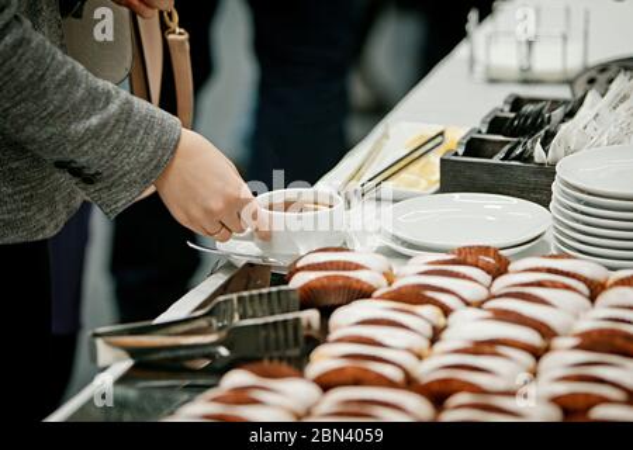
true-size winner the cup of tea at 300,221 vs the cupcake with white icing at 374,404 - the cup of tea
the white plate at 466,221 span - 0.2 metres
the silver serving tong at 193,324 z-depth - 1.4 metres
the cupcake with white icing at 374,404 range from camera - 1.3 metres
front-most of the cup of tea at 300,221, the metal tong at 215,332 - the metal tong
